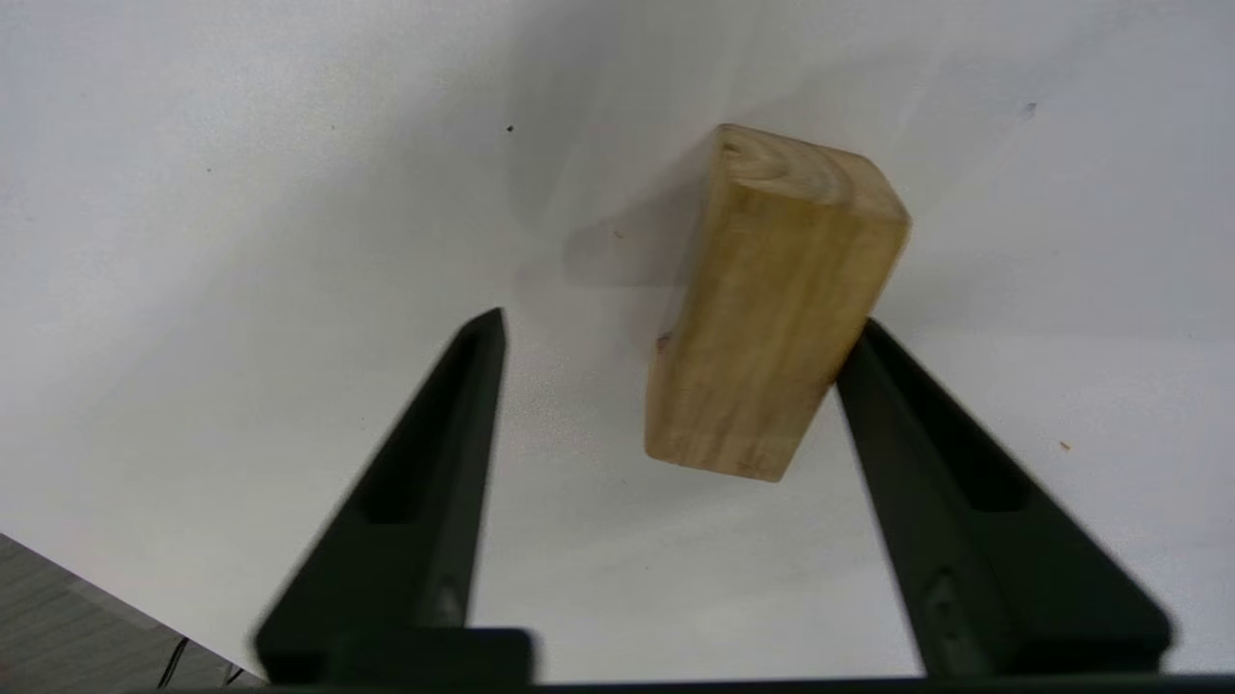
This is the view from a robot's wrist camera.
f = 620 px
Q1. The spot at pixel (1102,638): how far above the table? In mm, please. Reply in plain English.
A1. It's 82 mm up.

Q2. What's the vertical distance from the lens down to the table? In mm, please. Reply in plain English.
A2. The camera is at 121 mm.

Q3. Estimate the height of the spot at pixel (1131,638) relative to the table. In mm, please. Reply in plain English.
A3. It's 82 mm up.

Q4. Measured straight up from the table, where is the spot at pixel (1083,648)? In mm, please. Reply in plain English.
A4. Its height is 83 mm.

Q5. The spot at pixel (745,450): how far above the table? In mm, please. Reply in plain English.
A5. It's 30 mm up.

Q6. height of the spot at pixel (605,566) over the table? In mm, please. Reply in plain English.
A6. It's 0 mm up.

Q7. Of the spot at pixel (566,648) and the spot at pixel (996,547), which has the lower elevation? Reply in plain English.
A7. The spot at pixel (566,648) is lower.

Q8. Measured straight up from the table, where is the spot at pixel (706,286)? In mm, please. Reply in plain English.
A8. It's 29 mm up.

